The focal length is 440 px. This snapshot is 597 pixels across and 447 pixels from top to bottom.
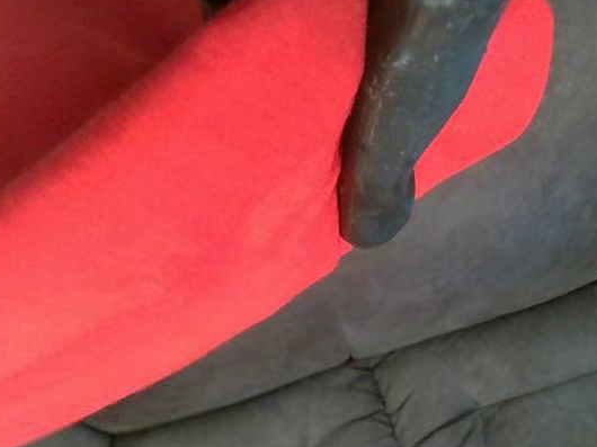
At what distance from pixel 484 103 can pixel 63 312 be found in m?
0.081

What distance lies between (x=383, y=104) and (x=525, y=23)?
0.041 meters

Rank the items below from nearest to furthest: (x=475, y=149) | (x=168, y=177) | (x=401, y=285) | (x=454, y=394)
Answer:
(x=168, y=177) → (x=475, y=149) → (x=401, y=285) → (x=454, y=394)

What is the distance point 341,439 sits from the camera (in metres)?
0.744

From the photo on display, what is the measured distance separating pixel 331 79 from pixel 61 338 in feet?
0.175

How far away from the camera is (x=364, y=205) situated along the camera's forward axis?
0.074 m

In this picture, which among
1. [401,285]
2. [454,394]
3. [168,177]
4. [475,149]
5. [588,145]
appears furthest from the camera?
[454,394]

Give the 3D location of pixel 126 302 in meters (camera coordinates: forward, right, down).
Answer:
(0.063, -0.025, 0.011)

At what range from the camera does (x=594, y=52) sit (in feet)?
1.402

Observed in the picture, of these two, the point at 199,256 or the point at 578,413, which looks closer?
the point at 199,256

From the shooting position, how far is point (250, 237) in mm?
67

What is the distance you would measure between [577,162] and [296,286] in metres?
0.508

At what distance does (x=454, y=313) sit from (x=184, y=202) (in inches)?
27.69

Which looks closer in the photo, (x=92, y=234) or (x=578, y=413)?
(x=92, y=234)

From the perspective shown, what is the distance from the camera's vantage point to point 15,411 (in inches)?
3.63

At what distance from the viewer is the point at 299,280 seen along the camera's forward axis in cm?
10.2

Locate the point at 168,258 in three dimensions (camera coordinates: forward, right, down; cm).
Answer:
(6.1, -1.8, 0.5)

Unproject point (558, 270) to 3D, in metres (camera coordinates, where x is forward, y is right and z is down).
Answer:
(0.672, 0.388, 0.071)

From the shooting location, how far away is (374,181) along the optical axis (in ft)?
0.222

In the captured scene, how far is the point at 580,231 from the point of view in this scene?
598mm

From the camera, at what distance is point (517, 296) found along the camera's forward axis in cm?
70.0

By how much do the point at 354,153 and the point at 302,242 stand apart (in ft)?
0.081

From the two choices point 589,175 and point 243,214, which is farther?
point 589,175
